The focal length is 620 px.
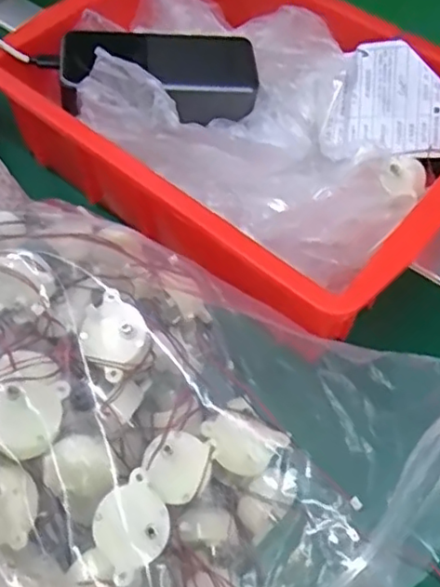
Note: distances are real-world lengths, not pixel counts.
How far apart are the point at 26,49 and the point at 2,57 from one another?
0.059 ft

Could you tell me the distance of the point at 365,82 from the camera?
1.327 ft

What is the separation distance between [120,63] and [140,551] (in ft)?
0.82

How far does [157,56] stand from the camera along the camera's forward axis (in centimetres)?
39.4

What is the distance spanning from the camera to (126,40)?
39.6cm

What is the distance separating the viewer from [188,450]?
295 mm

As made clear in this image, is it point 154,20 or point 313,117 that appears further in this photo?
point 154,20

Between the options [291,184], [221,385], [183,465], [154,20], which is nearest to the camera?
[183,465]

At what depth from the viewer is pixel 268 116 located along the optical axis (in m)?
0.40

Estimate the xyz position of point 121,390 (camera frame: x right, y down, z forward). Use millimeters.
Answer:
(-47, 46, 297)

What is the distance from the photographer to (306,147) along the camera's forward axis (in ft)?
1.29

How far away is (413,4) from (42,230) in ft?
2.49

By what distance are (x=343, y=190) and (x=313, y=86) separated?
0.11 m

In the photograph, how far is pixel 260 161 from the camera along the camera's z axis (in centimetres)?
36.5

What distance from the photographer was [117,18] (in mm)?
444

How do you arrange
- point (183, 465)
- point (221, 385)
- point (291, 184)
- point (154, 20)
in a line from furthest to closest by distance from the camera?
1. point (154, 20)
2. point (291, 184)
3. point (221, 385)
4. point (183, 465)

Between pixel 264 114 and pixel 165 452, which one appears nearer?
pixel 165 452

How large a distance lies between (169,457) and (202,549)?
5.1 cm

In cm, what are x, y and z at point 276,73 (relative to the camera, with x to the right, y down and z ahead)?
(4.0, -15.4, 42.9)

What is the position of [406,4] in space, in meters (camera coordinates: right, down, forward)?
(0.261, -0.405, 0.860)

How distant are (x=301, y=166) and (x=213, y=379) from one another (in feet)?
0.49

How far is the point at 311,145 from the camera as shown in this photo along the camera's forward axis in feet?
1.30

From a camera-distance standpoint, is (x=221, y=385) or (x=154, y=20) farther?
(x=154, y=20)
